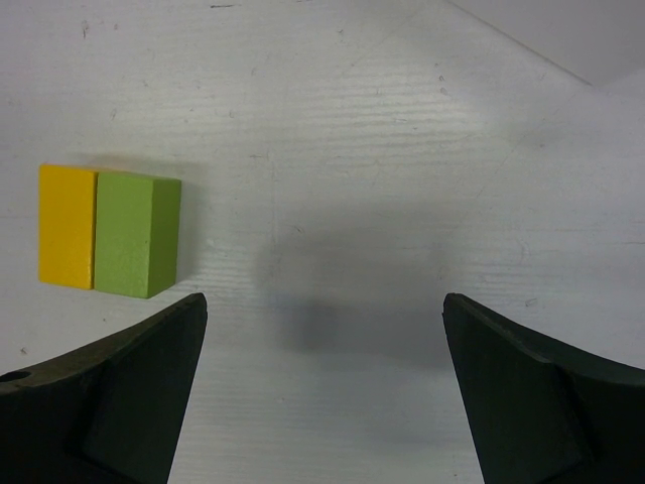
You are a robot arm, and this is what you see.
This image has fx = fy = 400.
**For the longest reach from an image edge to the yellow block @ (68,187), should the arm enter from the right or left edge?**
Right

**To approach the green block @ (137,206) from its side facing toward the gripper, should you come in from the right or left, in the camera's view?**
Right

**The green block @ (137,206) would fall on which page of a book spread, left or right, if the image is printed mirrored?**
Right

